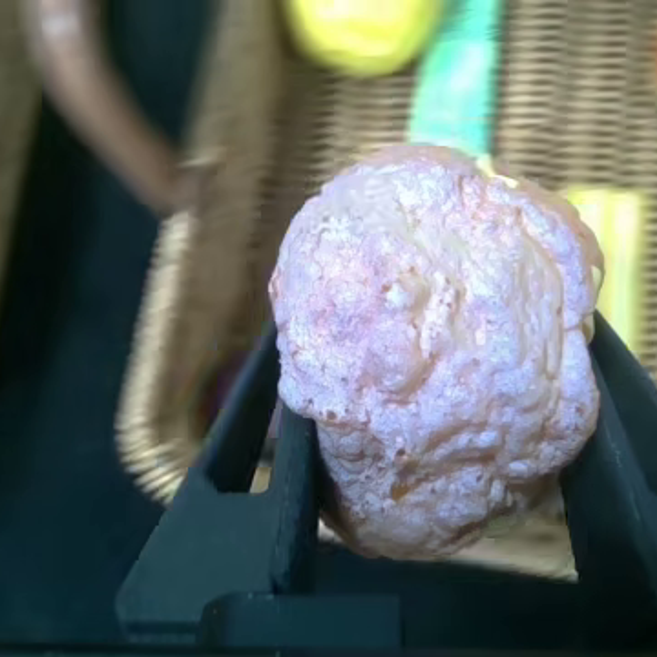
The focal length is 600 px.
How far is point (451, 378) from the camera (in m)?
0.078
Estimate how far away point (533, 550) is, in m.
0.171
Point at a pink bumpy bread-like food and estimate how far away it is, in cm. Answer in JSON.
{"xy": [435, 289], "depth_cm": 7.9}
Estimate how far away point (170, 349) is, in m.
0.182
